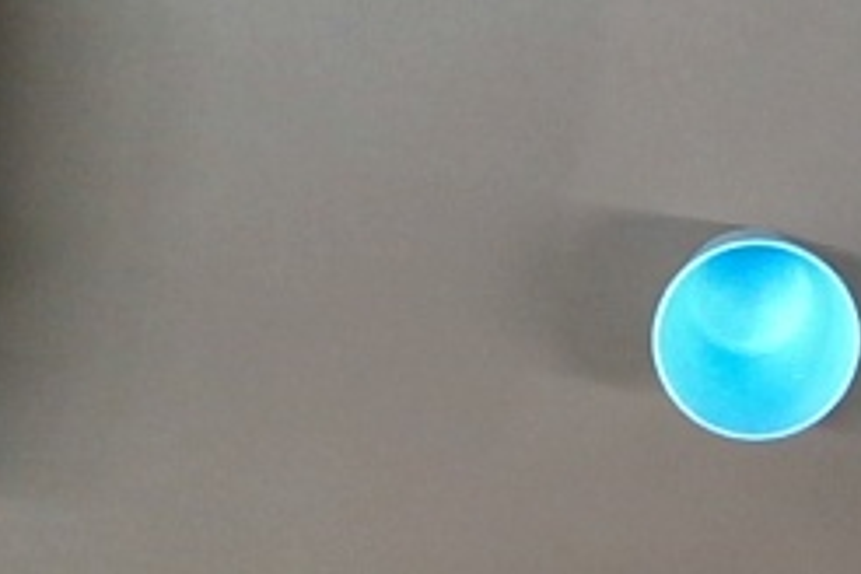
### Before the grasp: does the blue cup located at (x=754, y=334) fit within a 18 cm grip aperture? (Y/N)
Y

### What's the distance to the blue cup located at (x=754, y=334) from the camera position? I need it in cm. Just the number.
58.4

